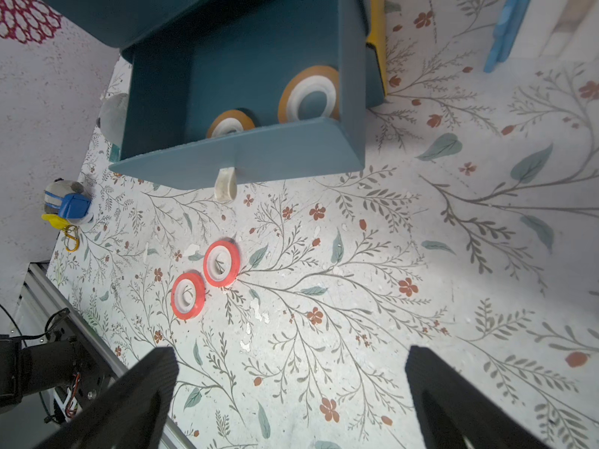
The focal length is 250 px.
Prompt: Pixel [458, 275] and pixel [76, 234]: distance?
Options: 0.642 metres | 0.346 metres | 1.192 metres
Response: 0.642 metres

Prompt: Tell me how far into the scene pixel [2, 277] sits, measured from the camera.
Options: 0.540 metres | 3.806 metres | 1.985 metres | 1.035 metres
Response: 0.540 metres

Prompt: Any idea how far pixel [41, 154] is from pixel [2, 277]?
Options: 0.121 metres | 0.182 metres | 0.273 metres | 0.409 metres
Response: 0.273 metres

